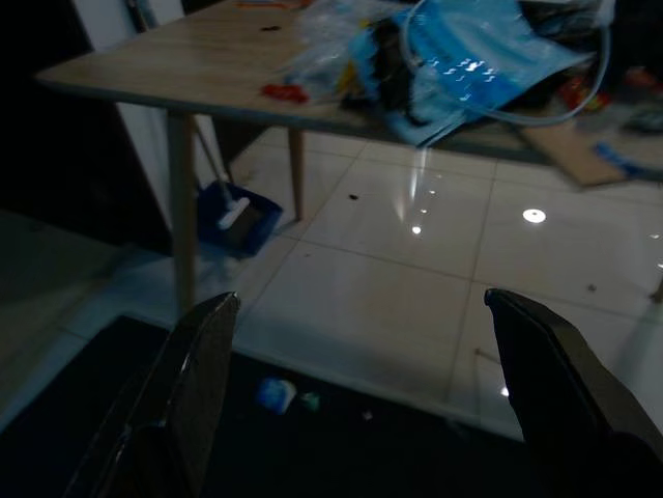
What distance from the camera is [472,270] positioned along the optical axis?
1202 mm

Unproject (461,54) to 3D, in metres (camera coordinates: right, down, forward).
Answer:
(0.125, -0.181, 0.402)

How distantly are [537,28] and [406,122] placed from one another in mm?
184

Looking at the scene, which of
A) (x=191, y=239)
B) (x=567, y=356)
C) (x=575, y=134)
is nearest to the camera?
(x=567, y=356)

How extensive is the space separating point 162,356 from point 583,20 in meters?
0.518

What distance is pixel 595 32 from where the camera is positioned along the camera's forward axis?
1.358 feet

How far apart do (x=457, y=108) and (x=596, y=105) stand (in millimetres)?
131

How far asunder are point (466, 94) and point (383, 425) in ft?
2.310

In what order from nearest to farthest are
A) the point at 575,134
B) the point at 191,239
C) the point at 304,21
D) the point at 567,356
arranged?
the point at 567,356
the point at 575,134
the point at 304,21
the point at 191,239

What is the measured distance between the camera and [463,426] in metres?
0.861

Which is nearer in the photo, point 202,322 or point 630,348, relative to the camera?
point 202,322

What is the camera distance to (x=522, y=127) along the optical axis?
1.239ft

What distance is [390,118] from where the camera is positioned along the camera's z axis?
41.1 centimetres

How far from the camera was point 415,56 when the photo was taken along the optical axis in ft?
1.333

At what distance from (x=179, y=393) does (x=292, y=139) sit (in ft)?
3.843

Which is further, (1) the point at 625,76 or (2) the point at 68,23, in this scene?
(2) the point at 68,23

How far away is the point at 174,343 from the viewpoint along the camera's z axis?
3.28 inches

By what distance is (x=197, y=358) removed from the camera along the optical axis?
0.080 meters

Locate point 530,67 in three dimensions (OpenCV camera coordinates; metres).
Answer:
(0.187, -0.164, 0.392)

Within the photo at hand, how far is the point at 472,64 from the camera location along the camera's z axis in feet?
1.300

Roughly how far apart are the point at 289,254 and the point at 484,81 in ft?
3.247

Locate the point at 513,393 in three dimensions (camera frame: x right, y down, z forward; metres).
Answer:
(0.041, 0.033, 0.094)

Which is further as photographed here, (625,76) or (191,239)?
(191,239)
